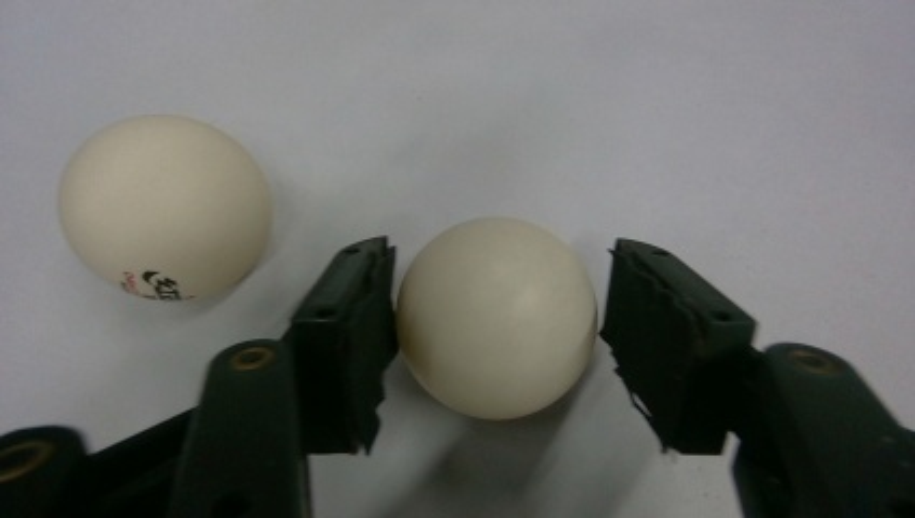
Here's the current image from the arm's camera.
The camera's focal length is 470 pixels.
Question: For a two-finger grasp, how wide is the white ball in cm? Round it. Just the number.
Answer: 4

